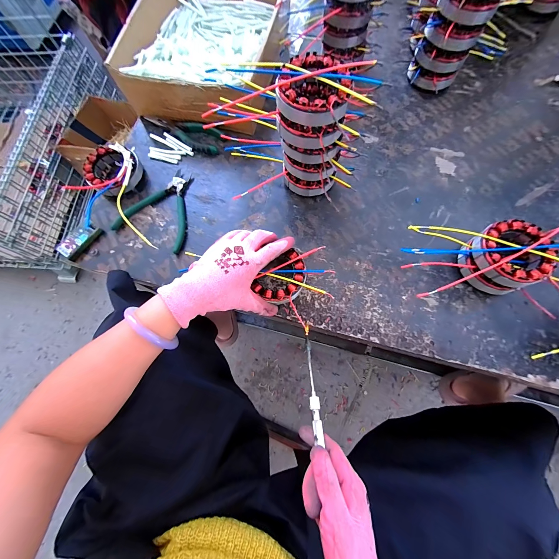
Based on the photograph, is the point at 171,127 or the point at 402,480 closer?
the point at 402,480

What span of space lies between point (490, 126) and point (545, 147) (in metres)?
0.09

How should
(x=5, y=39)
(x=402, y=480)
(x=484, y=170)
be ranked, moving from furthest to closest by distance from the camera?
(x=5, y=39) > (x=484, y=170) > (x=402, y=480)

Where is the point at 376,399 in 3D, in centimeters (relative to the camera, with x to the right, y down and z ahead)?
(31.5, 39.1, 81.4)

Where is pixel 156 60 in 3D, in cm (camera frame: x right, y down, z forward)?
(-21.4, -38.1, 43.5)

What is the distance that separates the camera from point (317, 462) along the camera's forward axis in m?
0.27

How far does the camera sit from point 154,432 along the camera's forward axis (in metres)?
0.31

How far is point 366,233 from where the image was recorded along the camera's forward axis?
15.63 inches

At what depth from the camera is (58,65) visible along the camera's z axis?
32.08 inches

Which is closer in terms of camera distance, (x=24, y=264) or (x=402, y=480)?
(x=402, y=480)

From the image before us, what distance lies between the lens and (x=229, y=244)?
315 mm

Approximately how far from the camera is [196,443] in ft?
1.11

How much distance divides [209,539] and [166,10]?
864 millimetres

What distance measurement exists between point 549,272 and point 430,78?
15.71 inches

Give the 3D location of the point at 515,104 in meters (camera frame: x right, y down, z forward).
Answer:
(0.444, -0.328, 0.469)

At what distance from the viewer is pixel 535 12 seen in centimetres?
53.2

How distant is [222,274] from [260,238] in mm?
74

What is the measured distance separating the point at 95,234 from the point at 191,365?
261 mm

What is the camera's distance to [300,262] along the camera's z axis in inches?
13.91

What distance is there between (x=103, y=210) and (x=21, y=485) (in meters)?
0.37

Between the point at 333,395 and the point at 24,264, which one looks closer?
the point at 333,395

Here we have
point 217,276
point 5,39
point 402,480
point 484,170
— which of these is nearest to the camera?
point 217,276

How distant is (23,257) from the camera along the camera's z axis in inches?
33.26
